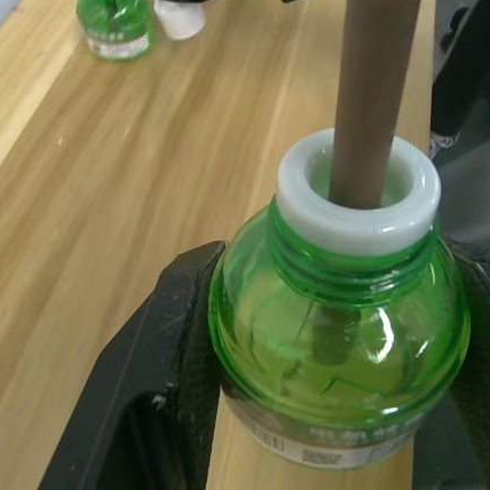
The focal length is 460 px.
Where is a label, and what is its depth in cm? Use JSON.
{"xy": [110, 49], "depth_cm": 28.3}
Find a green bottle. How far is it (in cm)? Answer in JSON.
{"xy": [339, 318], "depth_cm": 6.6}
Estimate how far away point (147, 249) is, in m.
0.232
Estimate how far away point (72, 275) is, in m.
0.221
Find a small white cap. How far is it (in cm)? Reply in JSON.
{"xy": [339, 229], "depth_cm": 5.8}
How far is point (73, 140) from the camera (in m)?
0.260
